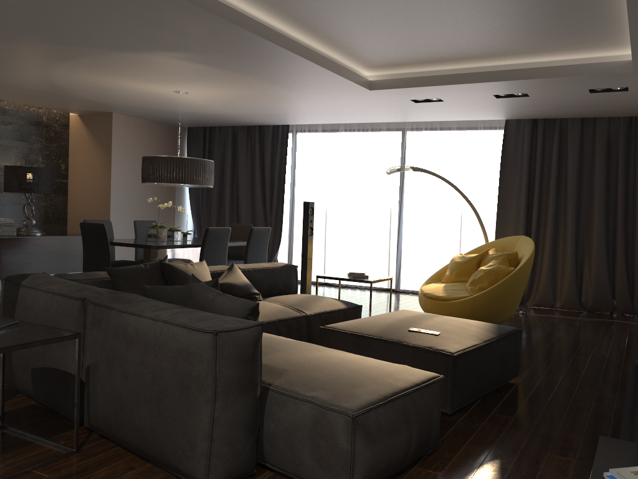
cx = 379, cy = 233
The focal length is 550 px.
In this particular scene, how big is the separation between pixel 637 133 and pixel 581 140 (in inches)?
25.9

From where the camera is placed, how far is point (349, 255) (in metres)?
8.66

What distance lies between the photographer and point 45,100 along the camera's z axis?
7.28m

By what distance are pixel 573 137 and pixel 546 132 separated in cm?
38

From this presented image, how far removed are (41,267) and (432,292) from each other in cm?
543

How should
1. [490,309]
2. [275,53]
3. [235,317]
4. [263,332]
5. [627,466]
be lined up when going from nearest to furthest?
1. [627,466]
2. [235,317]
3. [263,332]
4. [275,53]
5. [490,309]

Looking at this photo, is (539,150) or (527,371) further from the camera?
(539,150)

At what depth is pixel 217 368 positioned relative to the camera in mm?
2194

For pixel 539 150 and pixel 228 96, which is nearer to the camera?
pixel 228 96

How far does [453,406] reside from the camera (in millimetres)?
3204

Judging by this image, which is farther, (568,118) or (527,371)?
(568,118)

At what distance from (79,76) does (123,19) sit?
229 centimetres

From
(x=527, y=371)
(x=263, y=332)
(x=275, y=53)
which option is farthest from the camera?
(x=275, y=53)

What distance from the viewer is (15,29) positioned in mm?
4304

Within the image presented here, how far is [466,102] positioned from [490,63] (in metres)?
0.96

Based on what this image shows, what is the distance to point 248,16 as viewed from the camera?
4.11 meters

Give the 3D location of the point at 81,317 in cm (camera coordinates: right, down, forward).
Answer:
(-154, 43, 282)

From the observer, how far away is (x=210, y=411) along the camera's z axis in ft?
7.19

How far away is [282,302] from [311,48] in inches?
93.0

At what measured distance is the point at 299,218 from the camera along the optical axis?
8.91 metres

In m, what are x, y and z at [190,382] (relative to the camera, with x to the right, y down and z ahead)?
(-0.77, 0.60, 2.23)

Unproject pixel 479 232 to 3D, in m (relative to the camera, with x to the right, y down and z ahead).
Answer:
(1.45, -0.02, 7.91)

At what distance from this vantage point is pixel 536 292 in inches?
292
